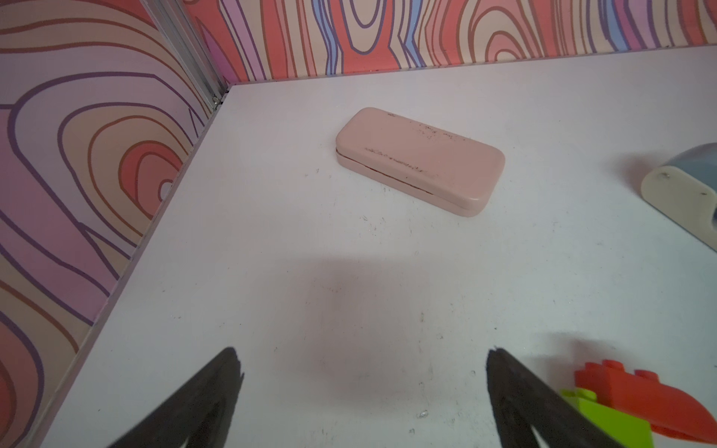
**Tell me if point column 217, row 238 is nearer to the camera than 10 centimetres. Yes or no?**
No.

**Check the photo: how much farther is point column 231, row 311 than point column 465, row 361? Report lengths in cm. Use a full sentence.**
From the camera, point column 231, row 311 is more distant than point column 465, row 361 by 3.7 centimetres.

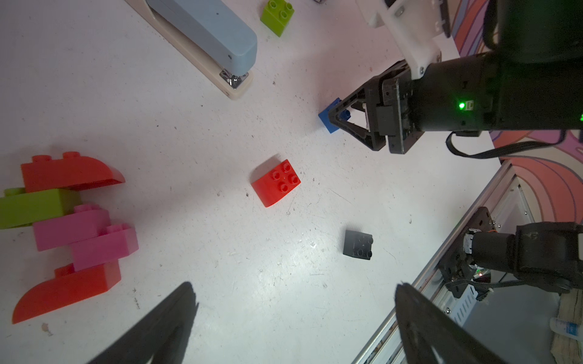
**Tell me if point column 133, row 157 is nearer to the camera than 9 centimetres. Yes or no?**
No.

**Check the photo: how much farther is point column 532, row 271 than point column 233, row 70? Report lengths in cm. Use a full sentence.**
From the camera, point column 532, row 271 is more distant than point column 233, row 70 by 10.1 centimetres.

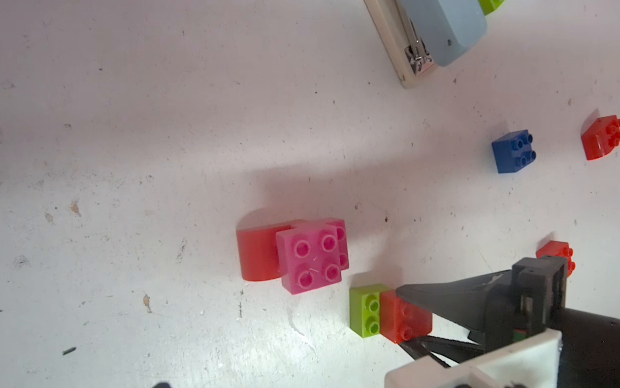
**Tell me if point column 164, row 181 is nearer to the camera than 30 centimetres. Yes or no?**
Yes.

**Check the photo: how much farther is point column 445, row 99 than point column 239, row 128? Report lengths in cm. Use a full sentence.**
From the camera, point column 445, row 99 is more distant than point column 239, row 128 by 7.2 centimetres.

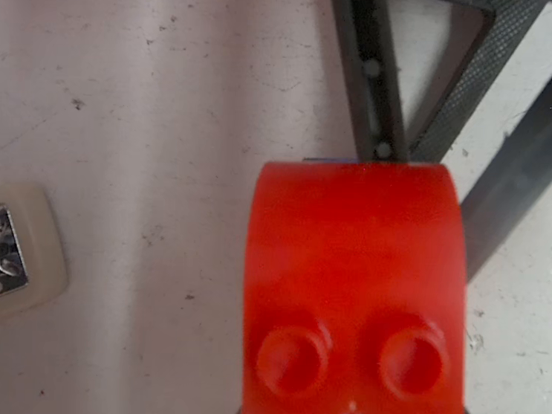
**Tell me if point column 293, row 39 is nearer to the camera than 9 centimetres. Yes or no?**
No.

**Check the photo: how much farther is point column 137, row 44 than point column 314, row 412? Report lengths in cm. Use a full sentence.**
From the camera, point column 137, row 44 is more distant than point column 314, row 412 by 10.9 centimetres.

